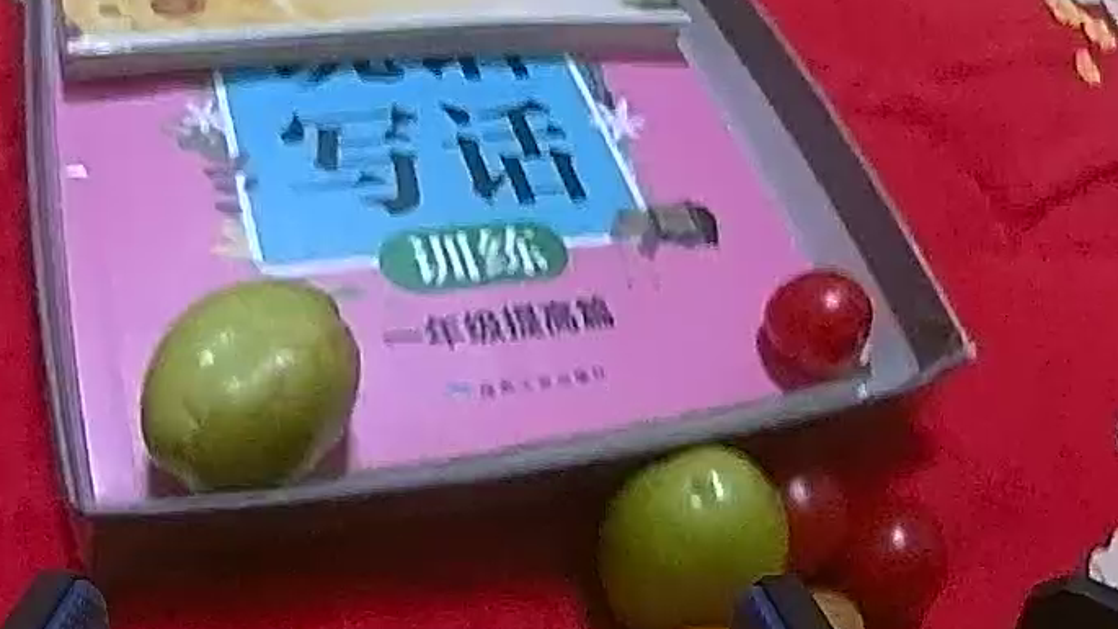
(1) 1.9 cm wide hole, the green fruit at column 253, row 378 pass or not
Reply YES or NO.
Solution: NO.
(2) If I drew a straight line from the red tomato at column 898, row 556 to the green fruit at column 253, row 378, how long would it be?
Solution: About 16.2 cm.
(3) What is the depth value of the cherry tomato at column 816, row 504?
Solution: About 23.0 cm.
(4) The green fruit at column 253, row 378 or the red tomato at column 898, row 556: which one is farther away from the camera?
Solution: The red tomato.
